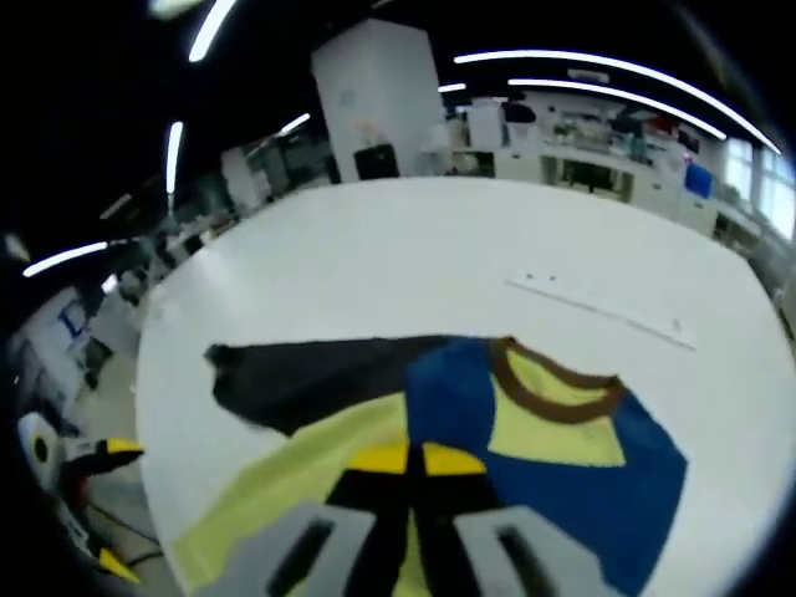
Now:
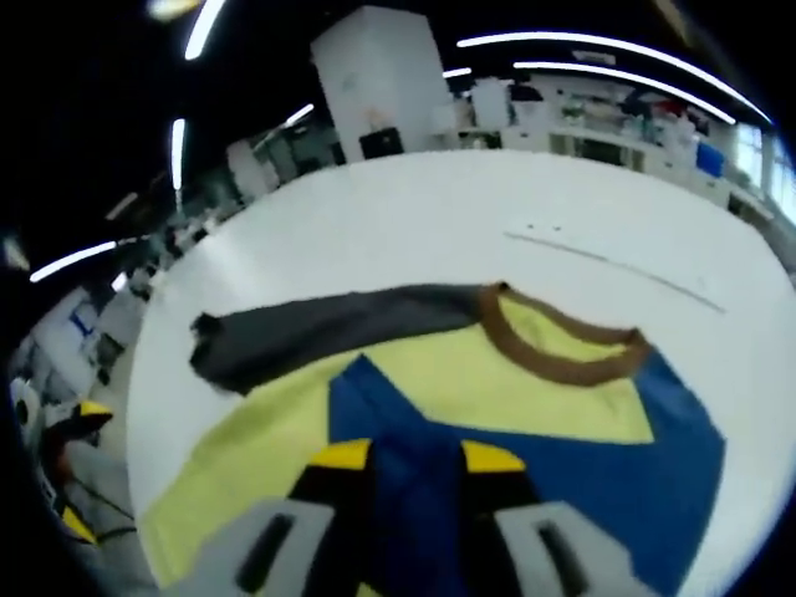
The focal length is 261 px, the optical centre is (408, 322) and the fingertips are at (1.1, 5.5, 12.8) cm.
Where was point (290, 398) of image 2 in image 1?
[330, 438]
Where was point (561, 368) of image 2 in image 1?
[554, 410]
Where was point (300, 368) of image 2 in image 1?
[337, 411]
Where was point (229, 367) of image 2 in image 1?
[257, 403]
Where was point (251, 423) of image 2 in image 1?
[294, 460]
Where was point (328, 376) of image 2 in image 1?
[363, 417]
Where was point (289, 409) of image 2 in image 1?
[329, 448]
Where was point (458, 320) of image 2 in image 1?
[472, 369]
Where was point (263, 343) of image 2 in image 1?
[291, 382]
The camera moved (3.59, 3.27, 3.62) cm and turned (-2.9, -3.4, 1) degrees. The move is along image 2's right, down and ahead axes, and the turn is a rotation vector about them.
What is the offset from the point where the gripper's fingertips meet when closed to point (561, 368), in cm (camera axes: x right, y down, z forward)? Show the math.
Same point in image 1: (554, 410)
Lens distortion: too large to triangulate
Depth by eye ≈ 14.4 cm
Right of the camera ≈ 9.7 cm
Down from the camera ≈ 2.9 cm
From the fingertips = (right, down, depth) − fingertips = (9.7, 2.9, 14.4) − (1.1, 5.5, 12.8) = (8.6, -2.6, 1.6) cm
Would closing now pinch that exact spot? no
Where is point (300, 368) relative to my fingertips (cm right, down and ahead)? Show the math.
Same point in image 1: (337, 411)
Lens distortion: small
With the camera's turn undone = (337, 411) rotated by (2.9, 3.4, -1) degrees = (356, 396)
Parallax in x = 356 − 300 = 56 px
Pixels from centre = 356 − 408 = -52 px
Depth = (focal length × move right − pixels from centre × move ahead) ÷ parallax = (261 × 3.59 − (-52) × 3.62) ÷ 56 = (936.99 − (-188.24)) ÷ 56 = 1125.23 ÷ 56 = 20.1 cm
Right of the camera ≈ -9.0 cm
Down from the camera ≈ 3.8 cm
From the fingertips = (right, down, depth) − fingertips = (-9.0, 3.8, 20.1) − (1.1, 5.5, 12.8) = (-10.1, -1.7, 7.3) cm
Would closing now pinch that exact spot? no
